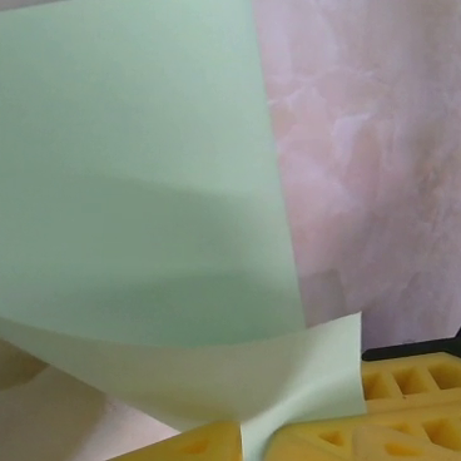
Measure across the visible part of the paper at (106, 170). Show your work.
Real span ~ 7.9 cm
Edge pixels: (77, 0), (149, 412)
Span in the image = sqrt((149 - 77)**2 + (412 - 0)**2) = 418 px
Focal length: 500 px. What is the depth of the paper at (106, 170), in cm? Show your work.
Distance from the camera = focal length * real span / span in the image = 500 * 7.9 / 418 = 9.4 cm
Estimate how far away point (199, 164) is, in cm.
10.5
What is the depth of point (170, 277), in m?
0.104
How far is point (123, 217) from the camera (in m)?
0.093
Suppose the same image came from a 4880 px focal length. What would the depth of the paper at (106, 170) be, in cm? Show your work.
Distance from the camera = focal length * real span / span in the image = 4880 * 7.9 / 418 = 92.2 cm
